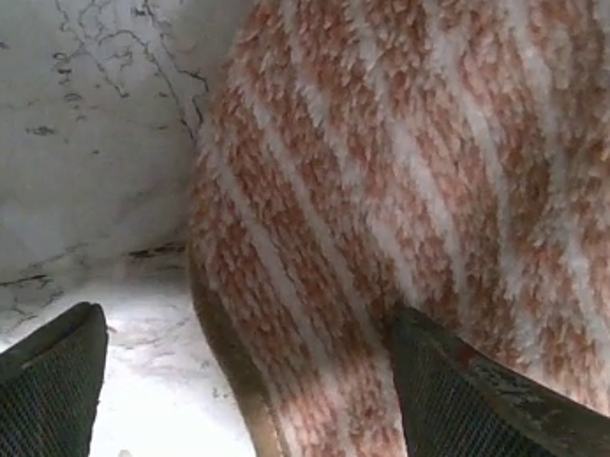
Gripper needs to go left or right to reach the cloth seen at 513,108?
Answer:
right
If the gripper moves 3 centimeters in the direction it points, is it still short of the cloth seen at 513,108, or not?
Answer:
No.
